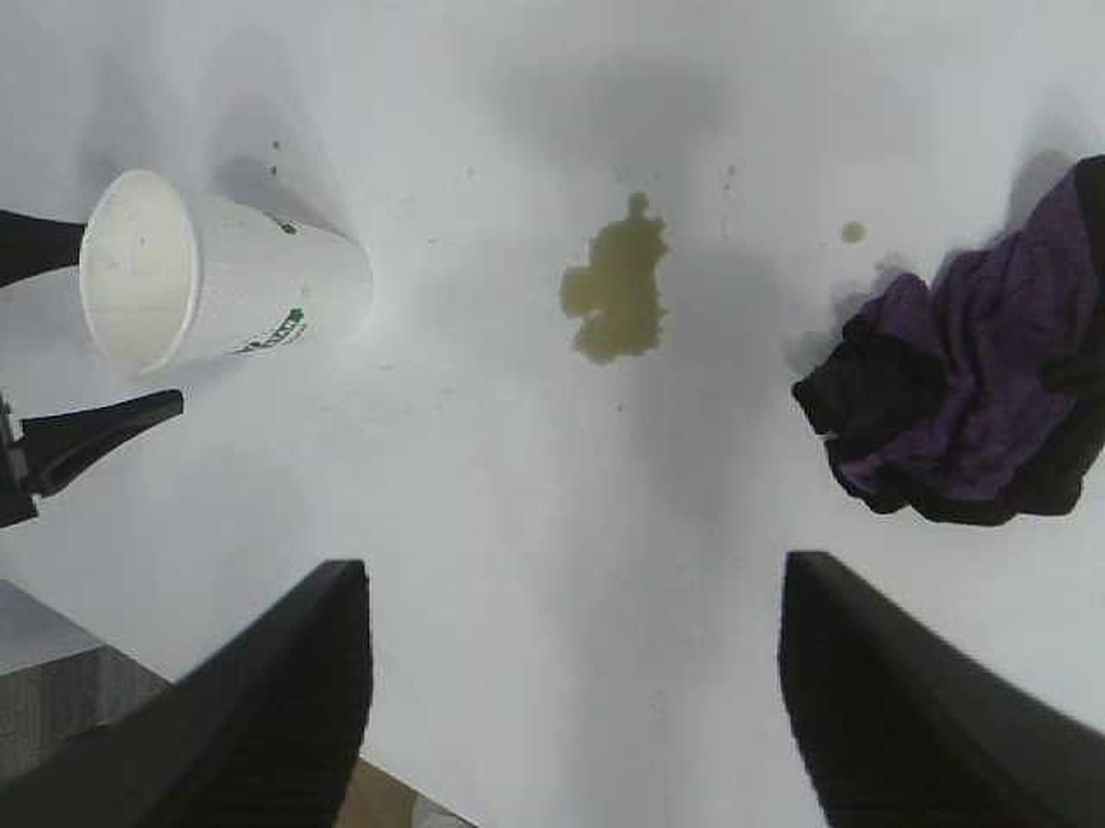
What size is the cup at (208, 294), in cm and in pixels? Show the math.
Real size ≈ 13.1 cm
Edges: (80, 252), (339, 338)
Size in the image = √((339 - 80)² + (338 - 252)²) = 273 px
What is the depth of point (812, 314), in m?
0.339
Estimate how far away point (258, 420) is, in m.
0.507
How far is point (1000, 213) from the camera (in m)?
0.303
